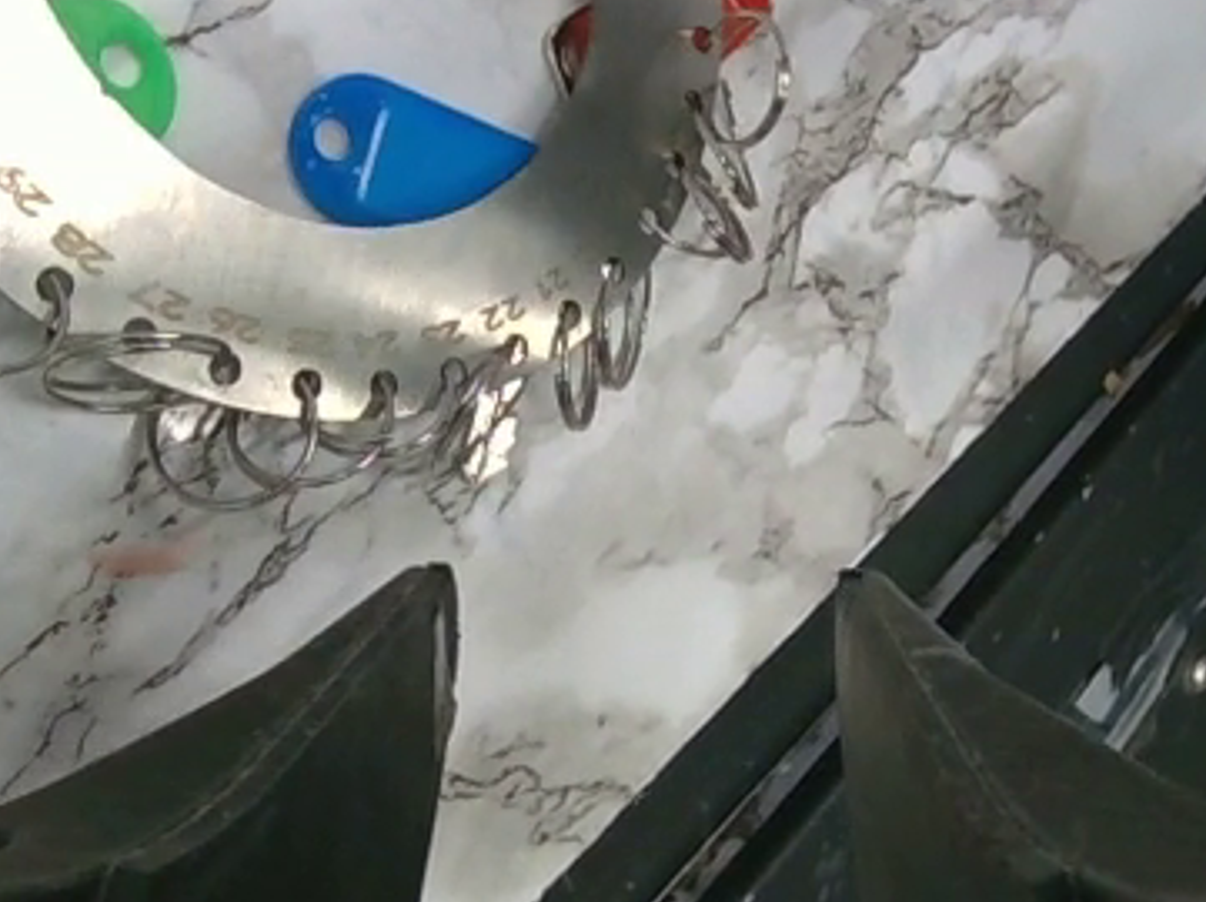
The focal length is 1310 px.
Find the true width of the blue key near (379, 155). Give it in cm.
I'd estimate 2.1 cm.
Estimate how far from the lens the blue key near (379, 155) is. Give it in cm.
About 19.3 cm.
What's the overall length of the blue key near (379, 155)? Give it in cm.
3.0 cm end to end.
